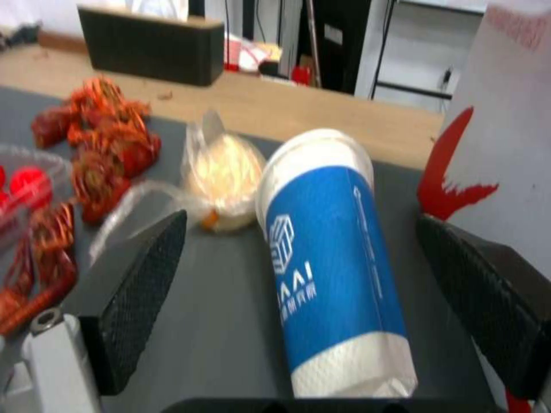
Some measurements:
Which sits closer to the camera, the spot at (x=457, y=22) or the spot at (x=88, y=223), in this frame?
the spot at (x=88, y=223)

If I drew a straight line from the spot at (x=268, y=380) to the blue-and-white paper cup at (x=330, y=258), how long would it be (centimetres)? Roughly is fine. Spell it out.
seven centimetres

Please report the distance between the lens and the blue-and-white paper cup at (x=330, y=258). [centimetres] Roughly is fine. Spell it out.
fifteen centimetres

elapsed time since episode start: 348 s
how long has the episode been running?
It has been running for 348 s.

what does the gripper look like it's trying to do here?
Reaching to grasp a cup

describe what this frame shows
A gripper's two black fingers are on either side of a blue-and-white paper cup on a dark tabletop, with red crayfish-like items and a wrapped round yellow item nearby.

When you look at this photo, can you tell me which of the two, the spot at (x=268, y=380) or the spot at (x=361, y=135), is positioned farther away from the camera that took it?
the spot at (x=361, y=135)

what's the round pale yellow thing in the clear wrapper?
Looks like a wrapped pastry or bun

